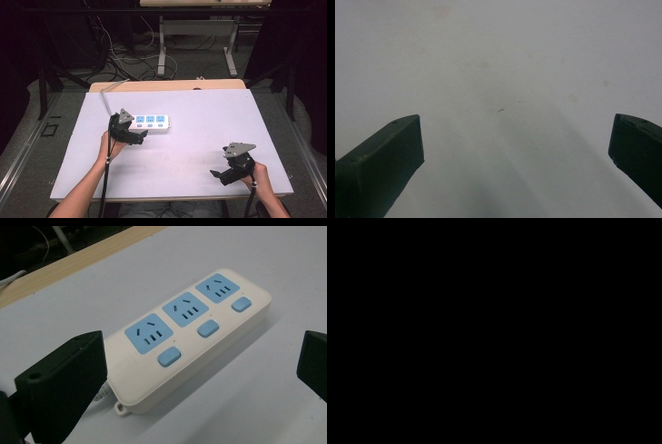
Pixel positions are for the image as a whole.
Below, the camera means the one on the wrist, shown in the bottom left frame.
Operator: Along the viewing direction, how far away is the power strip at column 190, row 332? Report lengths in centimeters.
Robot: around 17.2 cm
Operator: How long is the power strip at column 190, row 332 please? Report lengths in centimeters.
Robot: around 16.3 cm
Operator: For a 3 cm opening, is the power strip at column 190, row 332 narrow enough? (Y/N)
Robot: N
